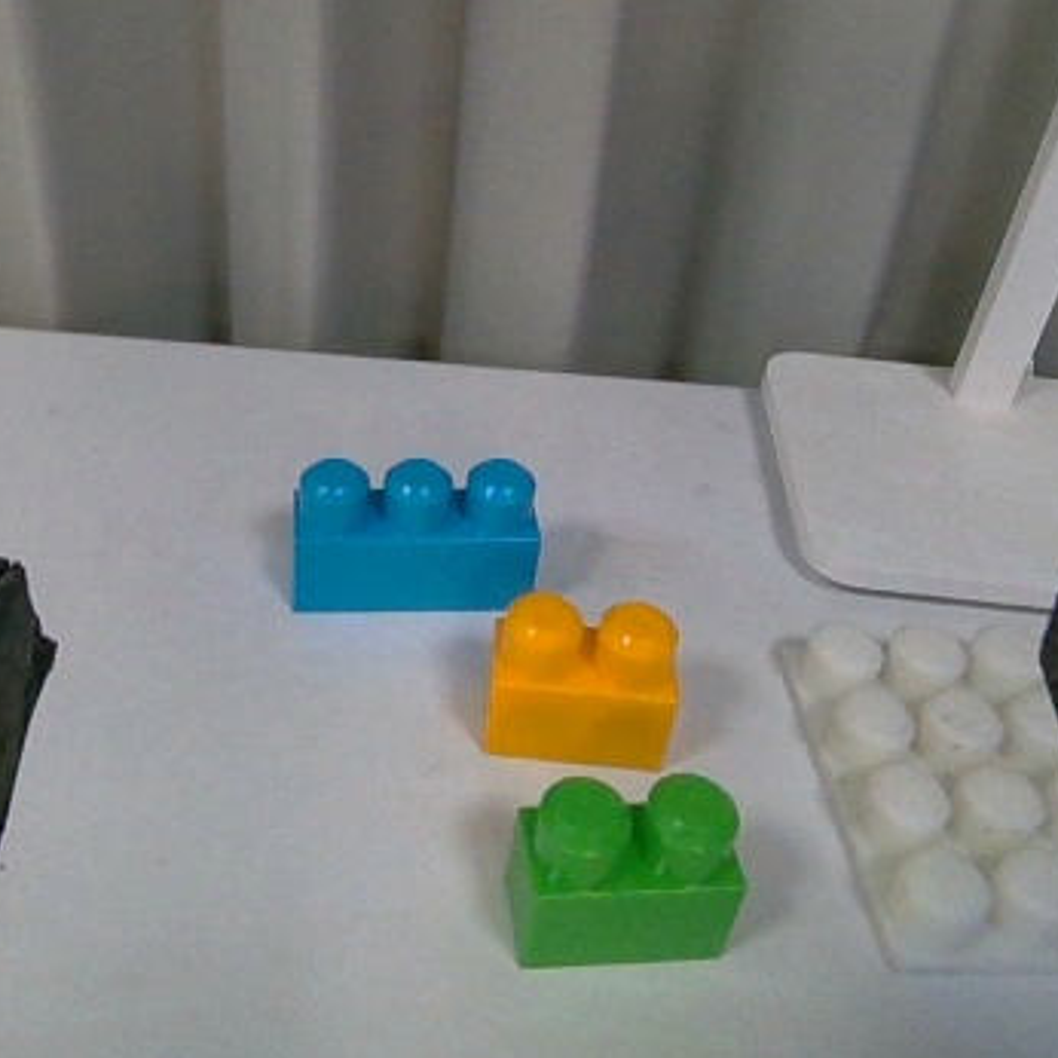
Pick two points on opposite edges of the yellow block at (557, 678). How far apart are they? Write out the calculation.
Real size ≈ 6.6 cm
Edge pixels: (490, 671), (681, 691)
Size in pixels = √((681 - 490)² + (691 - 671)²) = 192 px
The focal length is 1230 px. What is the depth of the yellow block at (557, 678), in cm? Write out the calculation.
Depth = focal length · real size / size in pixels = 1230 · 6.6 / 192 = 42.3 cm
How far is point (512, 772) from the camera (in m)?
0.437
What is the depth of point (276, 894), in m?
0.392
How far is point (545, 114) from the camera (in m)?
0.627
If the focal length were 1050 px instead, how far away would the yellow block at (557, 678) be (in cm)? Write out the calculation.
Depth = focal length · real size / size in pixels = 1050 · 6.6 / 192 = 36.1 cm
